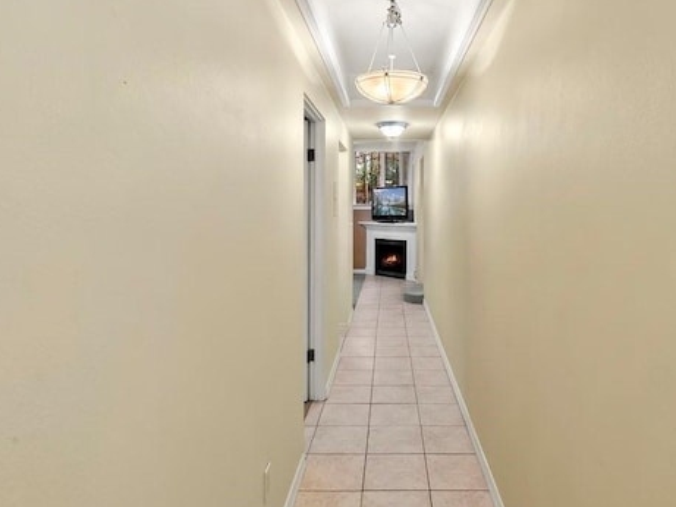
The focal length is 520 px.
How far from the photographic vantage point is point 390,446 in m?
3.19

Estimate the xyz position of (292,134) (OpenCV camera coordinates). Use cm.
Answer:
(-22, -59, 264)

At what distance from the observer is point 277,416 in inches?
91.7

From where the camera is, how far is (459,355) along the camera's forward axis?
12.8 feet

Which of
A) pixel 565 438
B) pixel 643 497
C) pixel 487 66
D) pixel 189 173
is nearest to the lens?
pixel 643 497

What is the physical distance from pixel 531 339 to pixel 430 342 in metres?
3.79

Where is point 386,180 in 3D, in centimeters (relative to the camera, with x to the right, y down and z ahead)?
(107, -157, 1126)

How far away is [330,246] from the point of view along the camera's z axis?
172 inches

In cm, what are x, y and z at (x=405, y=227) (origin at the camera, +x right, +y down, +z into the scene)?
(131, -49, 990)

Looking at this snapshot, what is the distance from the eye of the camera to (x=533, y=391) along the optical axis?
6.16 ft

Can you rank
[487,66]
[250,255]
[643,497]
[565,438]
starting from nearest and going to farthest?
[643,497] → [565,438] → [250,255] → [487,66]

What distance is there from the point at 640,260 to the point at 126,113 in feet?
3.50

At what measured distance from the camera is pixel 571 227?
59.1 inches

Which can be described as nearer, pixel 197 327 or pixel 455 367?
pixel 197 327

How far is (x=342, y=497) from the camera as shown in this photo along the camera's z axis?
104 inches

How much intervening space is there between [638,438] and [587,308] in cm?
40

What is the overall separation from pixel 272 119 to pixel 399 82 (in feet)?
3.44

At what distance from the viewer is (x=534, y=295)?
1876mm

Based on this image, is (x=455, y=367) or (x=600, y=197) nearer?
(x=600, y=197)

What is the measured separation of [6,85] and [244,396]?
4.25ft

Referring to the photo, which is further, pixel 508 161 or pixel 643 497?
pixel 508 161

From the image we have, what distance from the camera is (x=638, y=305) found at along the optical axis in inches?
42.3

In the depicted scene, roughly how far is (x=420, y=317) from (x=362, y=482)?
4222 mm
